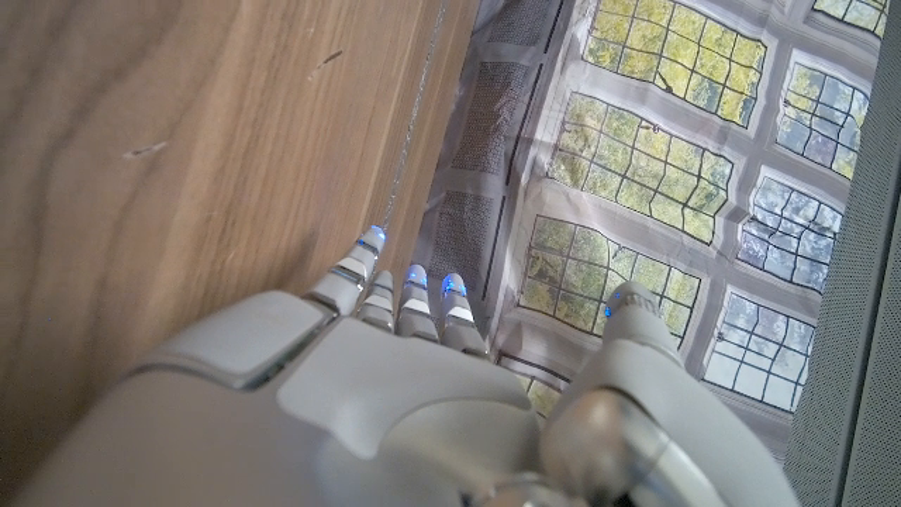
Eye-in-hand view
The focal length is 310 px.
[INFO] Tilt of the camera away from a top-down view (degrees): 87°
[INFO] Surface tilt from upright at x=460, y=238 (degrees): 12°
